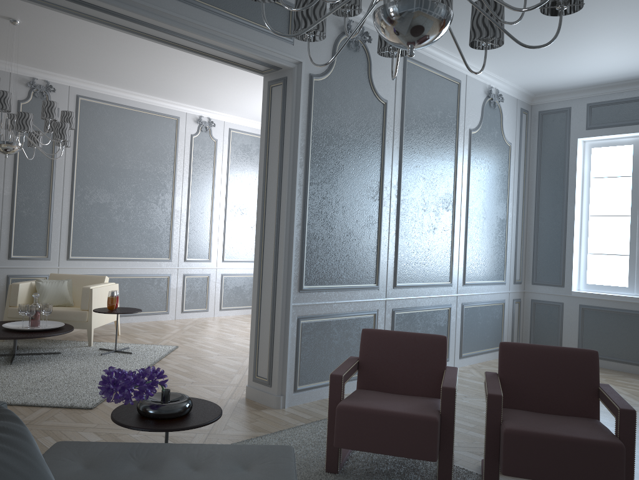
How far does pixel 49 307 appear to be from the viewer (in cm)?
466

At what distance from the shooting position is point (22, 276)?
5789 mm

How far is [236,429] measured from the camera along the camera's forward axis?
122 inches

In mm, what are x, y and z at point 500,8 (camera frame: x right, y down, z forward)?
(618, -756, 1887)

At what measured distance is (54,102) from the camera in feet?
14.0

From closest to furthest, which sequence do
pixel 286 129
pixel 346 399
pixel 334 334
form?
pixel 346 399 < pixel 286 129 < pixel 334 334

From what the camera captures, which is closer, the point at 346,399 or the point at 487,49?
the point at 487,49

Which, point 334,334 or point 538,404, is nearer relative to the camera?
point 538,404

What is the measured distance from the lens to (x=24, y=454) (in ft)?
3.54

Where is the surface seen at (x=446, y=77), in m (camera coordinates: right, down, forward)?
(1.10, -1.32, 4.79)

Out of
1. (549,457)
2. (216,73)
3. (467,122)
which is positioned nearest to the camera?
(549,457)

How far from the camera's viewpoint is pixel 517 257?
5.77m

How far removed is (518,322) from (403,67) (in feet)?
10.0

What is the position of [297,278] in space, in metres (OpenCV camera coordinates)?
(-0.14, 0.31, 3.62)

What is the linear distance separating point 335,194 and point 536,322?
10.4 ft

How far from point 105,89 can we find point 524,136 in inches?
185

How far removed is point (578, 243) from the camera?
18.6 ft

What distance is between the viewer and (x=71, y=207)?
241 inches

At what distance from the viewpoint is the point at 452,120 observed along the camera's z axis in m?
4.88

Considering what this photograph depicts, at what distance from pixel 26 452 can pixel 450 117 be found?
439 centimetres

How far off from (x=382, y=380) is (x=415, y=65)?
2.69 m

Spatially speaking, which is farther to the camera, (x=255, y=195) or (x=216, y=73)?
(x=255, y=195)

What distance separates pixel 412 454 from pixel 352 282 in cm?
176
